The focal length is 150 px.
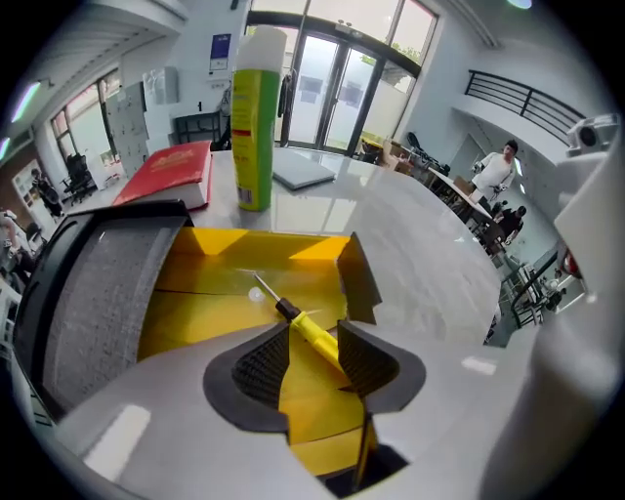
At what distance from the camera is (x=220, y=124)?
184.7cm

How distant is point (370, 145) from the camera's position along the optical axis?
103.03 inches

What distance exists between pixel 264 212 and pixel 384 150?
3594 millimetres

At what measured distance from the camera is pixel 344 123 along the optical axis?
255.0cm

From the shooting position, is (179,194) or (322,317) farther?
(179,194)

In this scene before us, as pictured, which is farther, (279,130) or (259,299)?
(279,130)

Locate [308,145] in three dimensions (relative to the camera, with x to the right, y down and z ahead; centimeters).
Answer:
(-7.5, -229.6, 286.4)

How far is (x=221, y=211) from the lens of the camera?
21.0 cm

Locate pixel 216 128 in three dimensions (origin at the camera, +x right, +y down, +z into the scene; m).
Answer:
(-1.669, -2.106, 1.868)

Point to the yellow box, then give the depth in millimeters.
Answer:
[195, 302], 121 millimeters

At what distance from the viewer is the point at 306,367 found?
10.9 centimetres

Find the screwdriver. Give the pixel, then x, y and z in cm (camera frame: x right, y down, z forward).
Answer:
(305,324), at (-0.6, 6.8, 12.0)

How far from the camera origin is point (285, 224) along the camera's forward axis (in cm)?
22.0

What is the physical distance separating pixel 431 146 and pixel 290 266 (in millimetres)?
4455

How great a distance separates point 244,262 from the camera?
0.161 meters

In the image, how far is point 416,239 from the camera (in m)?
0.276

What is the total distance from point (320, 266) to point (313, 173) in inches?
9.89

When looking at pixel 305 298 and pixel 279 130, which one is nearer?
pixel 305 298

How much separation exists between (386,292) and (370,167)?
54.9 cm
